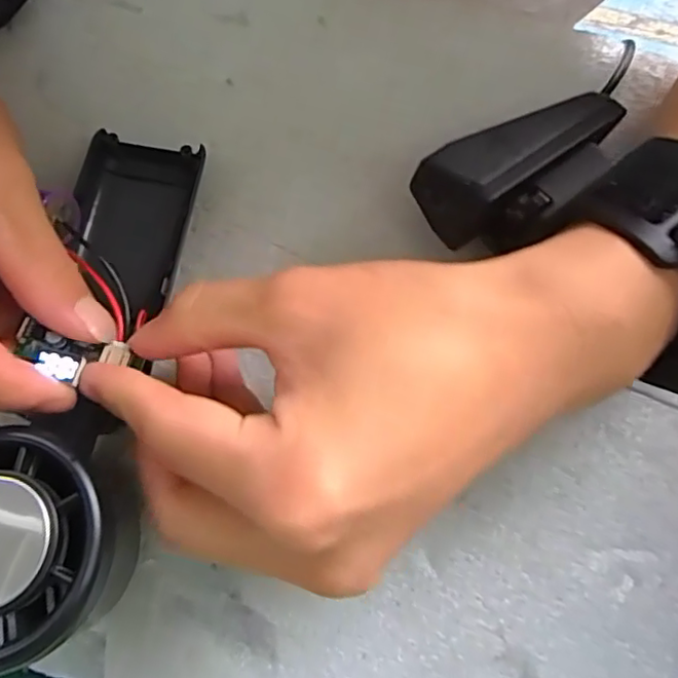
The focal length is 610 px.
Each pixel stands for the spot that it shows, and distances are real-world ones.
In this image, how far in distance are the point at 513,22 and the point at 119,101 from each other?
16.8 cm

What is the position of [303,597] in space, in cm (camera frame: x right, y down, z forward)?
(-1.3, 8.0, 20.7)

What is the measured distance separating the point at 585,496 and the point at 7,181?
0.673 ft

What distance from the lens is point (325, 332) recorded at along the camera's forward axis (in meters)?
0.15

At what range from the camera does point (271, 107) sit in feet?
0.75

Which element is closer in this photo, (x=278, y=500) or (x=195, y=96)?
(x=278, y=500)

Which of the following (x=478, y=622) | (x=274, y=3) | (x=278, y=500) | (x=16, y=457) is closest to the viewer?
(x=278, y=500)

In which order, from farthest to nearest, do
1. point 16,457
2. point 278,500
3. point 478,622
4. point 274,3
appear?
point 274,3
point 478,622
point 16,457
point 278,500

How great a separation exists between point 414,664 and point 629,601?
7.0 centimetres

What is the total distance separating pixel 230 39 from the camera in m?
0.23

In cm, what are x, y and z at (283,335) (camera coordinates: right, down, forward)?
(-1.4, -0.1, 15.2)

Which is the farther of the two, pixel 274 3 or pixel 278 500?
pixel 274 3

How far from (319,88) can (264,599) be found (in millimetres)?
183

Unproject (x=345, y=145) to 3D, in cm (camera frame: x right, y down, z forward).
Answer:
(0.2, -7.5, 23.1)

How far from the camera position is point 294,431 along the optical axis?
13.8cm

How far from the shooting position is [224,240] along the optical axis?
22.3cm

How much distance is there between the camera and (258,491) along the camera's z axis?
135 mm

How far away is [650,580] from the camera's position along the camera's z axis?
22.0 centimetres

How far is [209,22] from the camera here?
0.23m

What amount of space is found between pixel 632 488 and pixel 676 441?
0.02 metres

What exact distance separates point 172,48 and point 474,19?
5.01 inches

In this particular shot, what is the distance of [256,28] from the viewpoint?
23.0 cm

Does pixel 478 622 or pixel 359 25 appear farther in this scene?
pixel 359 25
